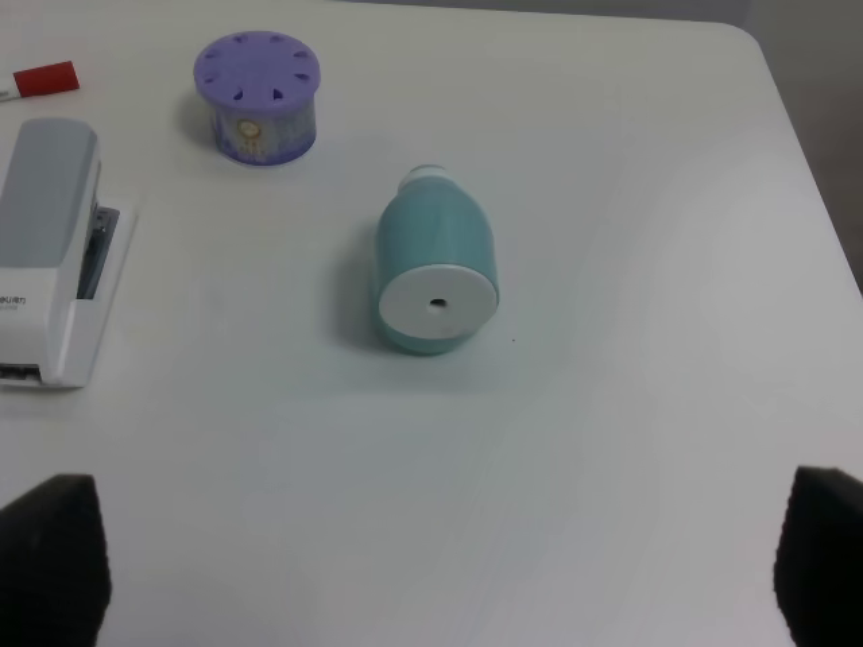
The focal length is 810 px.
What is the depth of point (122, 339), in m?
0.438
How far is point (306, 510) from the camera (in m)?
0.386
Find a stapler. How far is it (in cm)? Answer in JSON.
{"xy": [53, 251], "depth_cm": 39.0}
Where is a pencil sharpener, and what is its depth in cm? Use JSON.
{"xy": [434, 264], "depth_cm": 37.1}
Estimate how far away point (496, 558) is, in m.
0.378
